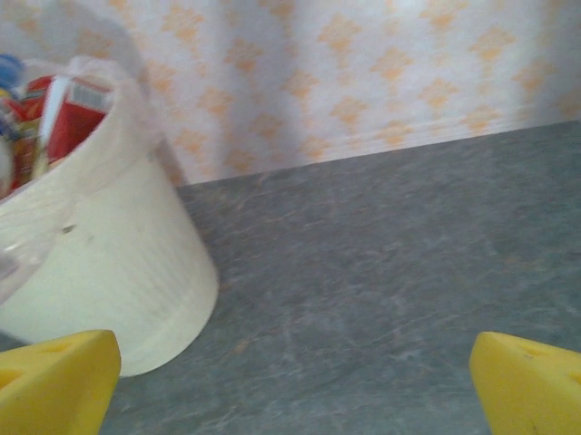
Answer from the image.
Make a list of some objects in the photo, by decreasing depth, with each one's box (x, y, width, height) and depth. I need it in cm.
white trash bin: [0, 58, 218, 318]; 32.1 cm
clear plastic bag: [0, 56, 163, 248]; 26.6 cm

